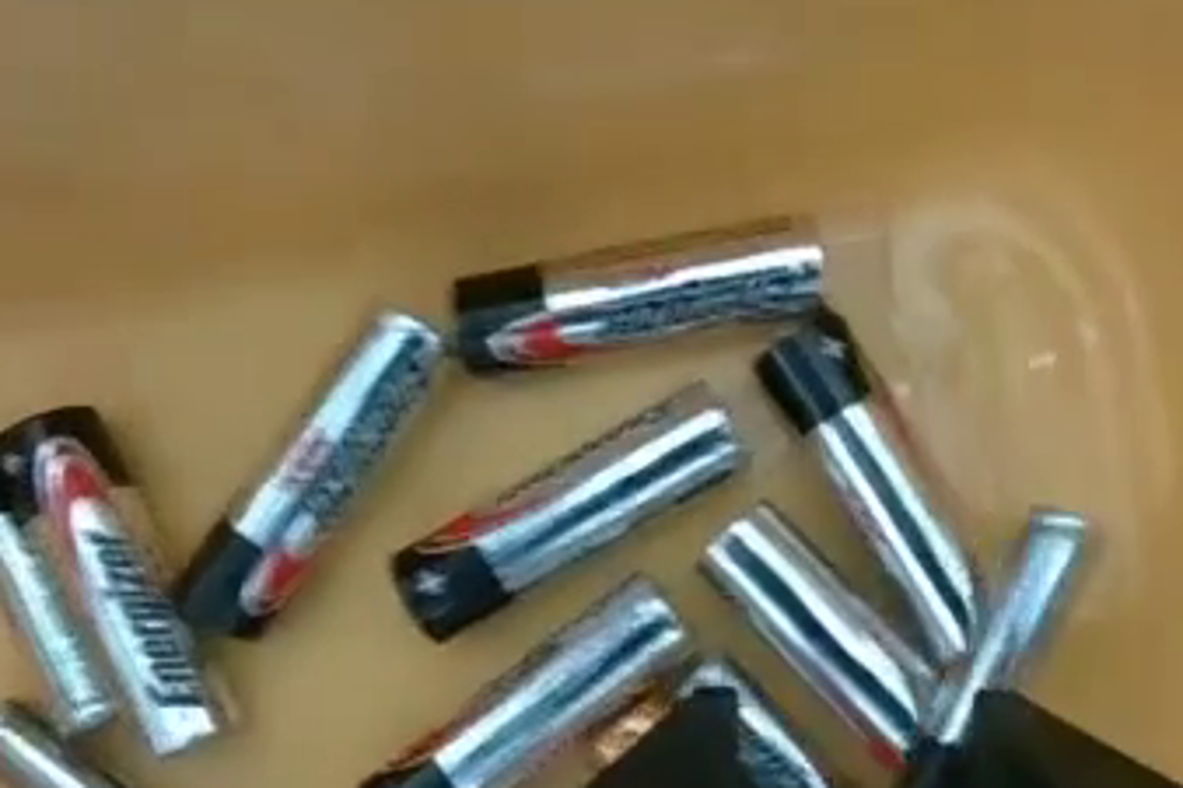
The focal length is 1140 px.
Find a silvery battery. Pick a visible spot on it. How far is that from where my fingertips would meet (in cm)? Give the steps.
Where the fingertips would meet: pixel (869, 722), depth ≈ 10.9 cm
Silvery battery: pixel (831, 635), depth ≈ 14.6 cm
Forward = object depth − fingertip depth = 14.6 − 10.9 = 3.7 cm
Right of the fingertips ≈ -0.1 cm
Down from the fingertips ≈ -0.5 cm
Total distance = √(forward² + right² + down²) = √(3.7² + (-0.1)² + (-0.5)²) = 3.7 cm
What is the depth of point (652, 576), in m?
0.159
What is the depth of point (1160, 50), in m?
0.128
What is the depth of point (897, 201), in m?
0.160
